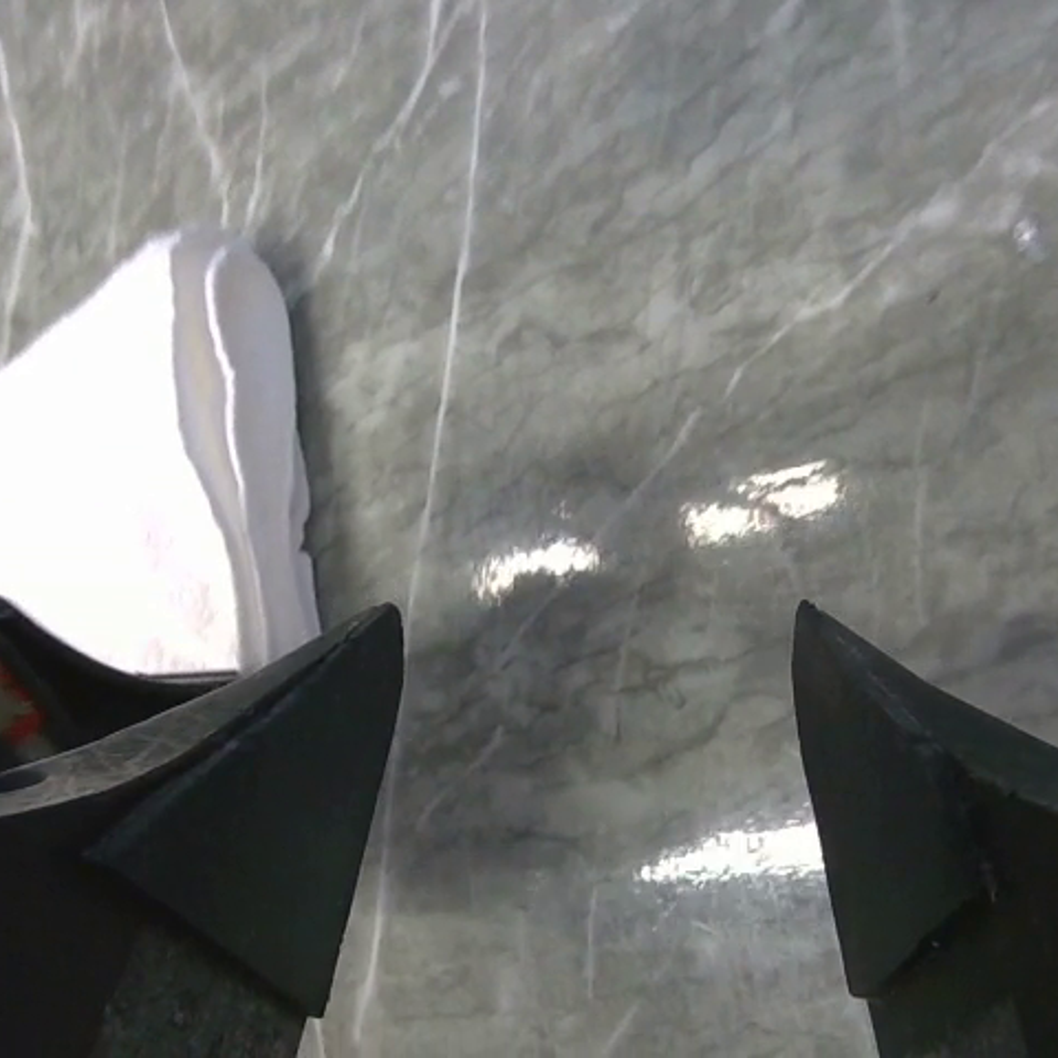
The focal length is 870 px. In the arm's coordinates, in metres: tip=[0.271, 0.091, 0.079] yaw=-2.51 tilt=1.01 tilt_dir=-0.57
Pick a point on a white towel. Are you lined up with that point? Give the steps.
White towel: pixel (113, 486)
Going straight down, the gripper lands at: (756, 607)
Gap right in the picture ≈ -0.235 m
Gap up in the picture ≈ 0.038 m
Picture right, in the arm's axes = (cos(yaw), sin(yaw)) = (cos(-2.51), sin(-2.51)) = (-0.807, -0.590)
Picture up, in the arm's axes = (-sin(yaw), cos(yaw)) = (0.590, -0.807)
Move = gap right × picture right + gap up × picture up = -0.235 × (-0.807, -0.590) + 0.038 × (0.590, -0.807) = (0.212, 0.108) m
New position = tip + move = (0.271, 0.091) + (0.212, 0.108) = (0.483, 0.199) m
Distance to move = √(0.212² + 0.108²) = 0.238 m
Lined up (within 0.02 m)? 0.238 ≥ 0.02, so no
